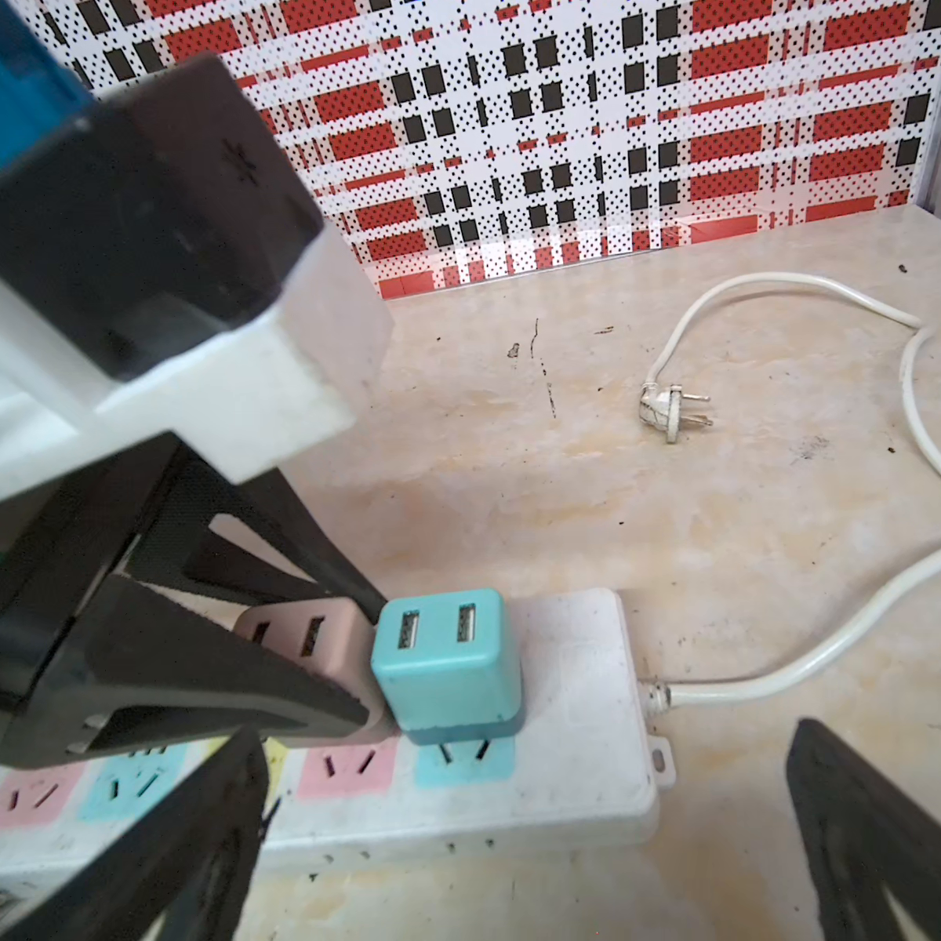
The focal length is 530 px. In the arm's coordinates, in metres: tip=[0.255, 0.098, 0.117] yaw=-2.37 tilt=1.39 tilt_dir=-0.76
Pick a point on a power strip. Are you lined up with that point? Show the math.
Power strip: pixel (550, 789)
Where the gripper would land, going straight down: (588, 937)
Error right in the picture ≈ -0.005 m
Error up in the picture ≈ 0.028 m
Picture right, in the arm's axes = (cos(yaw), sin(yaw)) = (cos(-2.37), sin(-2.37)) = (-0.717, -0.697)
Picture up, in the arm's axes = (-sin(yaw), cos(yaw)) = (0.697, -0.717)
Move = error right * picture right + error up * picture up = -0.005 * (-0.717, -0.697) + 0.028 * (0.697, -0.717) = (0.023, -0.017) m
Goal = tip + move = (0.255, 0.098) + (0.023, -0.017) = (0.278, 0.081) m
Distance to move = sqrt(0.023^2 + (-0.017)^2) = 0.029 m
Lined up (within 0.02 m)? 0.029 >= 0.02, so no
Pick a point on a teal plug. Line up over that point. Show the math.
Teal plug: pixel (445, 661)
Where the gripper would land, going straight down: (588, 937)
Error right in the picture ≈ -0.027 m
Error up in the picture ≈ 0.043 m
Picture right, in the arm's axes = (cos(yaw), sin(yaw)) = (cos(-2.37), sin(-2.37)) = (-0.717, -0.697)
Picture up, in the arm's axes = (-sin(yaw), cos(yaw)) = (0.697, -0.717)
Move = error right * picture right + error up * picture up = -0.027 * (-0.717, -0.697) + 0.043 * (0.697, -0.717) = (0.049, -0.012) m
Goal = tip + move = (0.255, 0.098) + (0.049, -0.012) = (0.304, 0.086) m
Distance to move = sqrt(0.049^2 + (-0.012)^2) = 0.050 m
Lined up to begin with (within 0.02 m)? 0.050 >= 0.02, so no
